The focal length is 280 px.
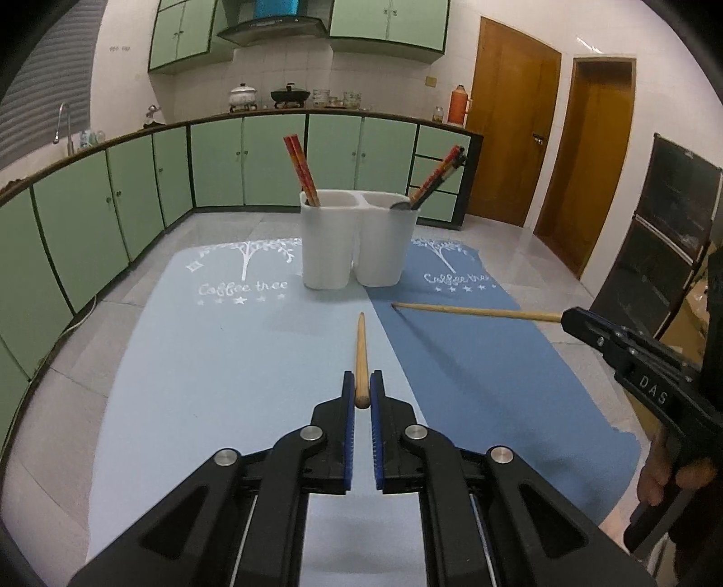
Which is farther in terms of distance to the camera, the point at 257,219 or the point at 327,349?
the point at 257,219

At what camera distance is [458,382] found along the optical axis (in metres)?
0.279

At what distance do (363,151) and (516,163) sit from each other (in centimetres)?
154.6

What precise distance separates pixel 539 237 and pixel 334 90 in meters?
2.363

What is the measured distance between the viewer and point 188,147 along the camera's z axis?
152.8 centimetres

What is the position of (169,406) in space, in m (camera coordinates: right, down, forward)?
(-0.187, 0.097, 0.210)

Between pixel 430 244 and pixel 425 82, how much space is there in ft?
6.919

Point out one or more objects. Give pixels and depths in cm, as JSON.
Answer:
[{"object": "dark blue mat", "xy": [488, 361], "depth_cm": 30.6}, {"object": "pale blue mat", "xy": [217, 361], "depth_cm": 26.2}, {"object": "white two-cup holder", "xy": [359, 239], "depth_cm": 34.9}, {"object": "table", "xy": [173, 399], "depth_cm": 21.7}]

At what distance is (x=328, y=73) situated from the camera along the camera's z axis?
64.95 inches

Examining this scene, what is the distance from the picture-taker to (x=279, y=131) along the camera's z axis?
5.063 ft

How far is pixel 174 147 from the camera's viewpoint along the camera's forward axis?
1367 millimetres

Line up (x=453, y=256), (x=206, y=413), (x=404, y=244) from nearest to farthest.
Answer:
(x=206, y=413) → (x=404, y=244) → (x=453, y=256)

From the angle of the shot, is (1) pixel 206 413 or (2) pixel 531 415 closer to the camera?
(1) pixel 206 413

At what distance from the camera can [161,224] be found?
1454 millimetres

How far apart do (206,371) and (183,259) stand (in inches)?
10.08

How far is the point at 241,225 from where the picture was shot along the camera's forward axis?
1.736 metres

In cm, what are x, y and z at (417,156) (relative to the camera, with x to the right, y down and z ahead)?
(38.0, -102.0, 165.2)

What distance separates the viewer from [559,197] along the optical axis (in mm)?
2074
